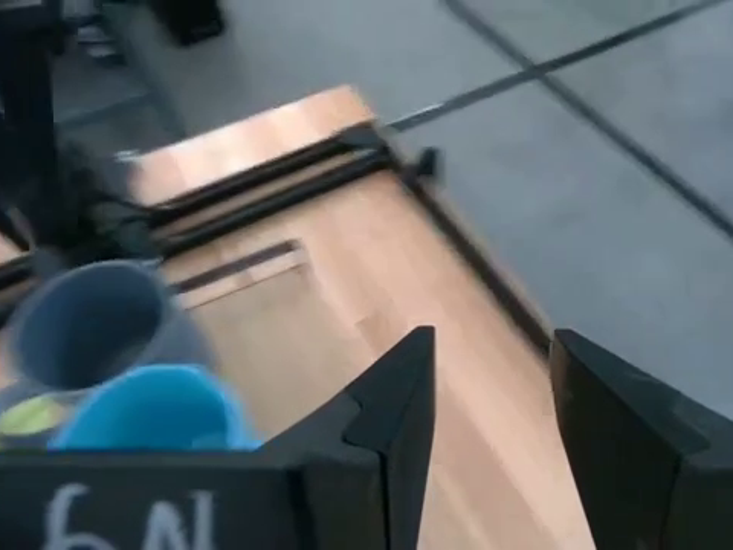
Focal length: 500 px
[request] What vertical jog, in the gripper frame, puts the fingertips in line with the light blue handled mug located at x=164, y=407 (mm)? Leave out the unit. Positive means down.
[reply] 113
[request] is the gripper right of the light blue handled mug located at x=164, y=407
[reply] Yes.
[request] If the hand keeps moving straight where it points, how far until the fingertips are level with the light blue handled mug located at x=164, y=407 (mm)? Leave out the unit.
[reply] 139
